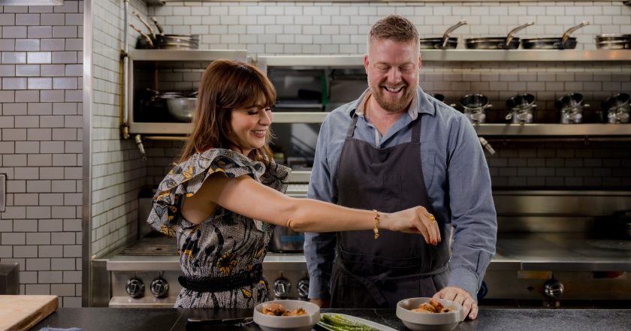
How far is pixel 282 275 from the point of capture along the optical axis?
352 centimetres

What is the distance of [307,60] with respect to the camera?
3.95 meters

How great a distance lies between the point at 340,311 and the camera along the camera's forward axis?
2035 millimetres

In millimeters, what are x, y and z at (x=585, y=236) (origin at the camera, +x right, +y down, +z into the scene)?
(1920, 507, 4352)

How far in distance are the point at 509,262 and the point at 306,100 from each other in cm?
171

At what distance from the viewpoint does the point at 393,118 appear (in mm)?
2762

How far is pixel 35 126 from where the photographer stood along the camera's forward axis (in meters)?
3.37

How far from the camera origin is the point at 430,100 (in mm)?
2785

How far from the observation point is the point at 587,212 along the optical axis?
4422 millimetres

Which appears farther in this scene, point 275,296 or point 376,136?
point 275,296

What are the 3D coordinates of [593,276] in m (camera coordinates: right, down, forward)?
(1.58, 0.63, 3.48)

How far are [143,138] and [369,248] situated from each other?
2096mm

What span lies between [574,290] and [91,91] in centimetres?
292

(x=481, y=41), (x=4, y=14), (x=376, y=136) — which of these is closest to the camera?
(x=376, y=136)

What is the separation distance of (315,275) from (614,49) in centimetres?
263

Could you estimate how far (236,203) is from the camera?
204 cm

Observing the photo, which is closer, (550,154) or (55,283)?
(55,283)

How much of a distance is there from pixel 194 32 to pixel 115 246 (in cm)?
169

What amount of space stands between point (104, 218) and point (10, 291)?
2.05 feet

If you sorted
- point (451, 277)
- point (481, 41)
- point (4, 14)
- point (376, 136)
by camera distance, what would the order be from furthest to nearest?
point (481, 41) → point (4, 14) → point (376, 136) → point (451, 277)

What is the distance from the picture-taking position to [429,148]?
264 cm

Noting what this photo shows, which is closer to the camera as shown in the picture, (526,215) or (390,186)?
(390,186)

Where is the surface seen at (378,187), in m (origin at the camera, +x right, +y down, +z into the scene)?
(0.28, 0.10, 2.69)
